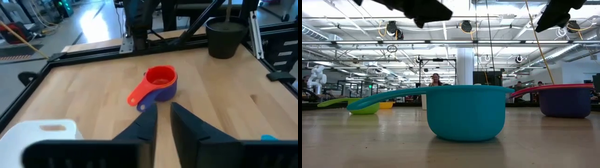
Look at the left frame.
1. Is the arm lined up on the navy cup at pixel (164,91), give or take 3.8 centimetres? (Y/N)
N
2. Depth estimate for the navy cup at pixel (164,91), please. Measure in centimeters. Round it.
35 centimetres
